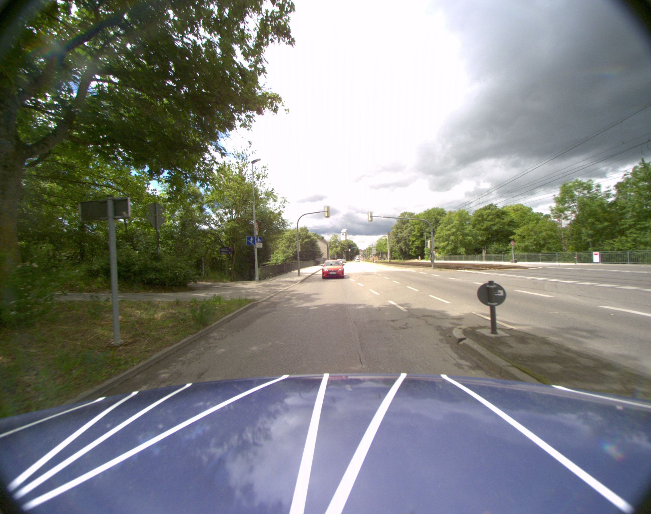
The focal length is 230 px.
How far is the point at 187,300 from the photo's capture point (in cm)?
902

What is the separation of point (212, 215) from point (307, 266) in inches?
826

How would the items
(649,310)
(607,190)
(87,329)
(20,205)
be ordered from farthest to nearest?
(607,190) → (20,205) → (649,310) → (87,329)

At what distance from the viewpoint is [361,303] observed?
9.35 metres

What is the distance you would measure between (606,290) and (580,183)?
2446cm

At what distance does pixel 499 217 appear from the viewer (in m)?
57.4

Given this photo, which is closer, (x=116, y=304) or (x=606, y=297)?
(x=116, y=304)

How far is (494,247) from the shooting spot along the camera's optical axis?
57386mm

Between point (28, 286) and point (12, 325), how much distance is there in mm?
601

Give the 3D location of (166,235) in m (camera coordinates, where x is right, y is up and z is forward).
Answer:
(-10.49, 1.57, 14.96)

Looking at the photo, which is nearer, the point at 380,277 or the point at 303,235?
the point at 380,277

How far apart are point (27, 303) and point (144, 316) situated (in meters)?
1.55

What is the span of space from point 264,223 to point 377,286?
10.8 meters

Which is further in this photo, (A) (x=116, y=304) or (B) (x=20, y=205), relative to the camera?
(B) (x=20, y=205)

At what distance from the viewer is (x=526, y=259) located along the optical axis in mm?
32623

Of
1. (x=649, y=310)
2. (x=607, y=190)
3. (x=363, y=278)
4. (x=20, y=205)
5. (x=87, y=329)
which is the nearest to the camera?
(x=87, y=329)

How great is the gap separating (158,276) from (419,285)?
45.8 ft

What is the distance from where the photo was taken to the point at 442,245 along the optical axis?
5669 centimetres

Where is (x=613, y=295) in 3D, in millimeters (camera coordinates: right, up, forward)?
(10761, -1351, 8568)

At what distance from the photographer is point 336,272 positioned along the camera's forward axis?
18090 millimetres

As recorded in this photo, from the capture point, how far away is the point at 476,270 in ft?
83.2

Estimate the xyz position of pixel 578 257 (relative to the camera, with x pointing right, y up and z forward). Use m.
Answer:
(29.15, 0.25, 26.47)

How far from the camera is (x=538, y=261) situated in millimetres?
31680
